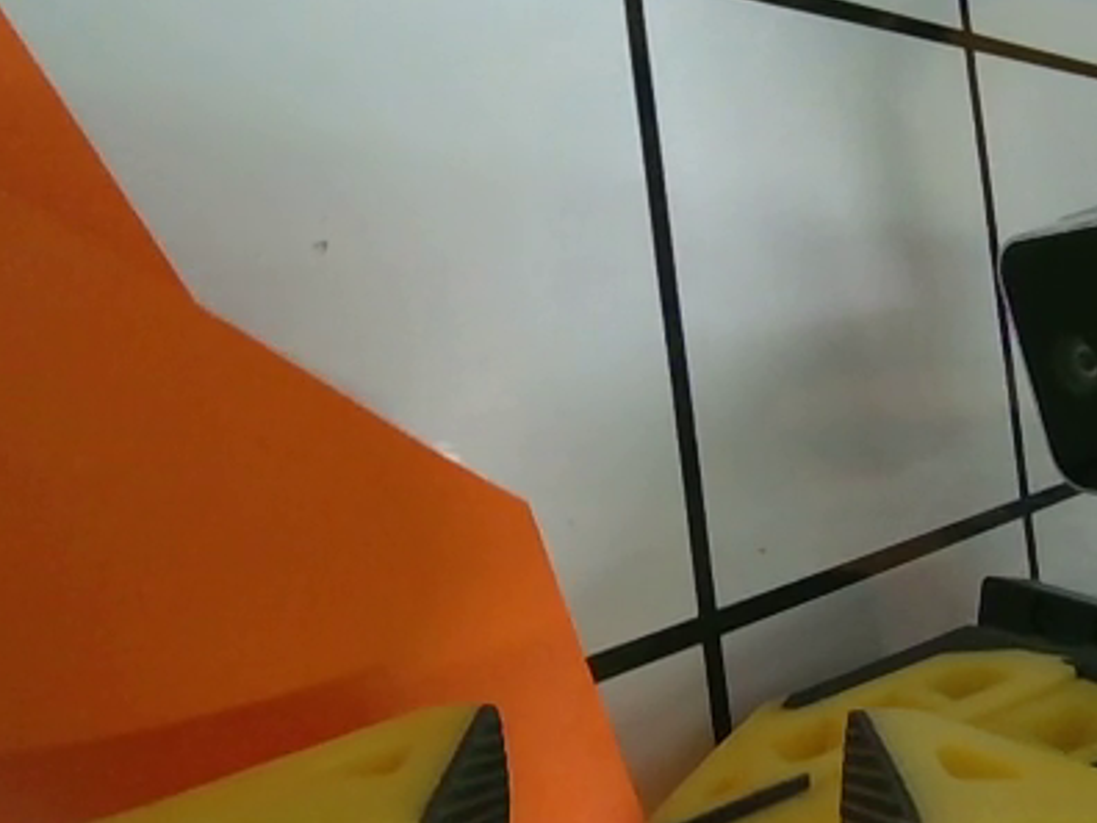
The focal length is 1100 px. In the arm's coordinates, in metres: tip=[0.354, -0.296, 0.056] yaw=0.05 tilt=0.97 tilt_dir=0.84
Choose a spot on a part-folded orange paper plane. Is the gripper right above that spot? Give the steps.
Part-folded orange paper plane: at (106, 561)
Spot straight below the gripper: (486, 722)
Offset right in the image ≈ -0.038 m
Offset up in the image ≈ 0.016 m
Image right, in the arm's axes = (cos(yaw), sin(yaw)) = (cos(0.05), sin(0.05)) = (0.999, 0.050)
Image up, in the arm's axes = (-sin(yaw), cos(yaw)) = (-0.050, 0.999)
Move = offset right × image right + offset up × image up = -0.038 × (0.999, 0.050) + 0.016 × (-0.050, 0.999) = (-0.039, 0.014) m
Target = tip + move = (0.354, -0.296) + (-0.039, 0.014) = (0.315, -0.282) m
Length of the move = √((-0.039)² + 0.014²) = 0.041 m
Lined up (within 0.02 m)? 0.041 ≥ 0.02, so no
